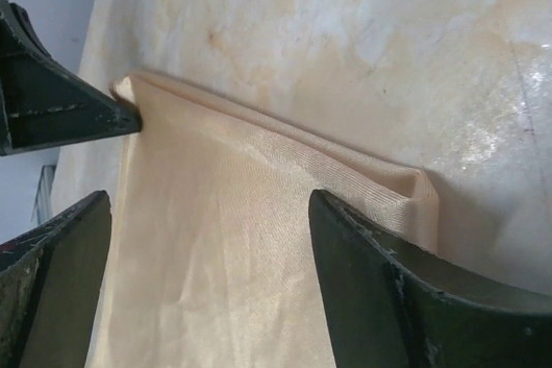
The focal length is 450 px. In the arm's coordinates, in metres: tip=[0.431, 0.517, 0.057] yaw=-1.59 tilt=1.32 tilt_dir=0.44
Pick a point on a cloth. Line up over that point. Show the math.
Cloth: pixel (211, 309)
Where the gripper would land: (287, 200)
Error right in the image ~ -0.061 m
Error up in the image ~ -0.048 m
Image right, in the arm's axes = (cos(yaw), sin(yaw)) = (cos(-1.59), sin(-1.59)) = (-0.019, -1.000)
Image up, in the arm's axes = (-sin(yaw), cos(yaw)) = (1.000, -0.019)
Move = error right * image right + error up * image up = -0.061 * (-0.019, -1.000) + (-0.048) * (1.000, -0.019) = (-0.047, 0.062) m
New position = tip + move = (0.431, 0.517) + (-0.047, 0.062) = (0.384, 0.579) m
Length of the move = sqrt((-0.047)**2 + 0.062**2) = 0.078 m
Lined up already (within 0.02 m)? 0.078 >= 0.02, so no
